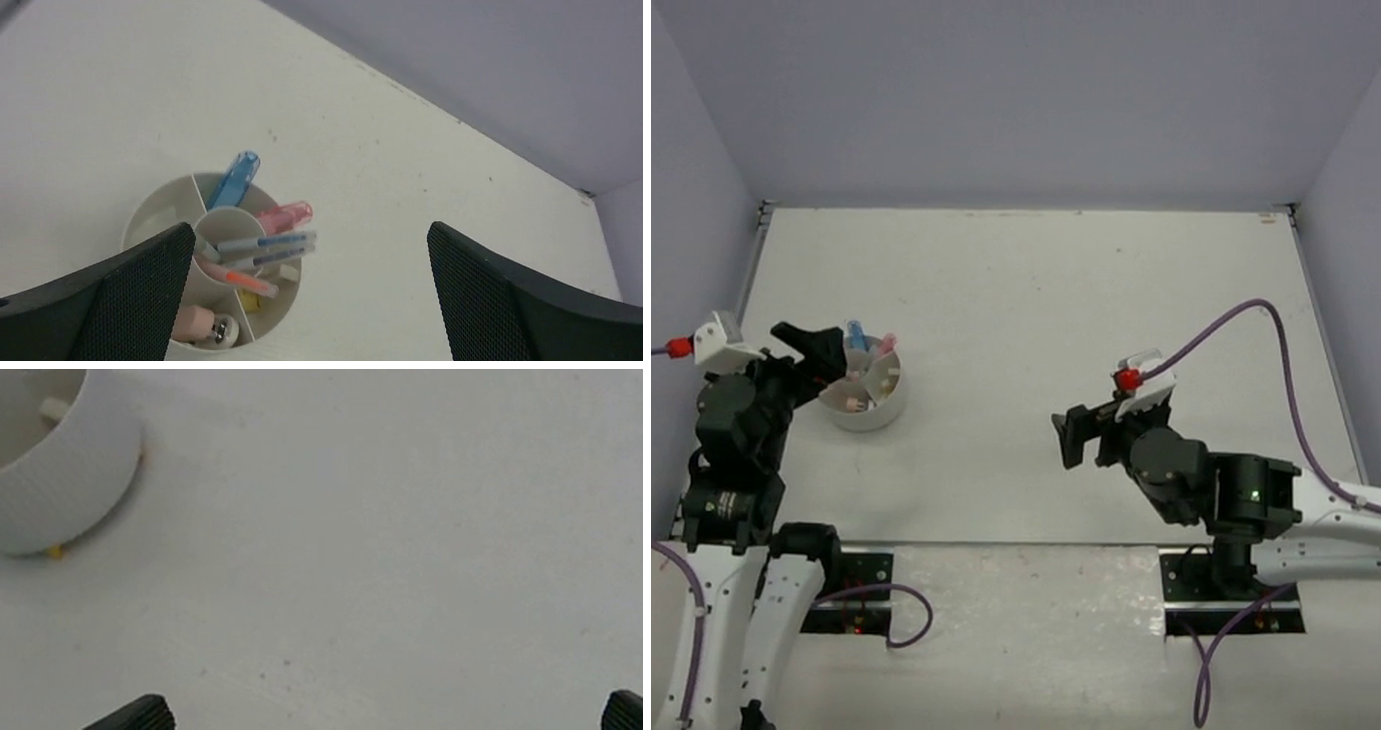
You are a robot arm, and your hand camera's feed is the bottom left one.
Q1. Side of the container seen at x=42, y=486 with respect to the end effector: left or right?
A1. Left for the container seen at x=42, y=486.

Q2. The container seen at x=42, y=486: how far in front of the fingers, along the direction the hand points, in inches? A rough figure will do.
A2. 10 in in the pointing direction.

